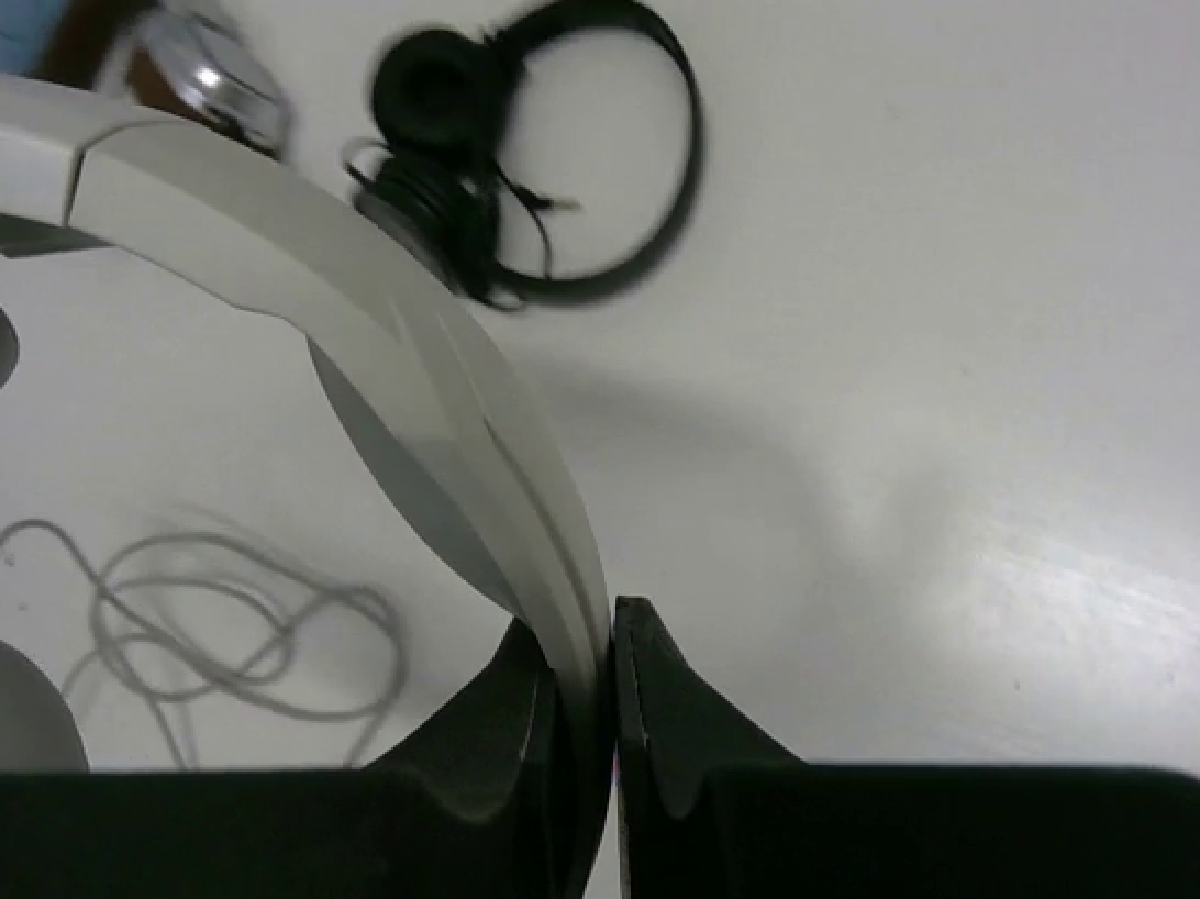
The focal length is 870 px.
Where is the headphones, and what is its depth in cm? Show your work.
Pixel: (445, 84)
Opposite edges: (499, 30), (561, 302)
Size in pixels = sqrt((561 - 499)**2 + (302 - 30)**2) = 279 px
Physical size ~ 14.2 cm
Distance = focal length * physical size / size in pixels = 870 * 14.2 / 279 = 44.3 cm
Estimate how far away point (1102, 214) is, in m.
0.358
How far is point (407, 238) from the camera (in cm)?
40.4
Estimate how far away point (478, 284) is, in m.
0.415
